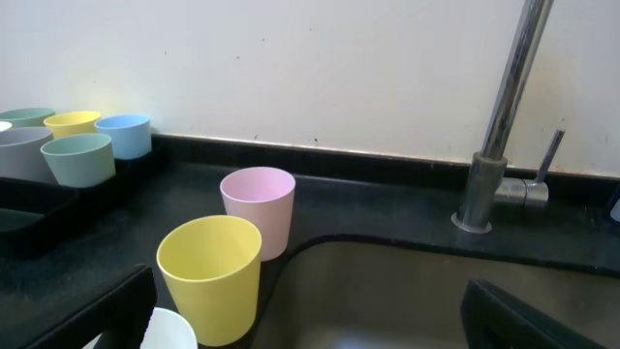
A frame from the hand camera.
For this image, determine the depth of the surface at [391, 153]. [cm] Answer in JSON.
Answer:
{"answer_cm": 50.0}
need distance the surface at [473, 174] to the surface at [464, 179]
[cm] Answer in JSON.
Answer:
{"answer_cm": 11.1}
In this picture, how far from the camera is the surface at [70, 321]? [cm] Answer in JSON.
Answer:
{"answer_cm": 6.7}
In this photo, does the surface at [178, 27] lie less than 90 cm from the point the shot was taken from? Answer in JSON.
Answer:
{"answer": true}
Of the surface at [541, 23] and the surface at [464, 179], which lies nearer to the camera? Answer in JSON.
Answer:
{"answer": "surface at [541, 23]"}
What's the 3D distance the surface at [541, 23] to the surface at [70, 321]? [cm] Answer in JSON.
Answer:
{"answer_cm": 41.7}
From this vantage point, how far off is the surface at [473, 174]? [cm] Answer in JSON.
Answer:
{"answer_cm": 38.1}
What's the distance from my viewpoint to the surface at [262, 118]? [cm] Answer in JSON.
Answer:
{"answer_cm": 51.5}
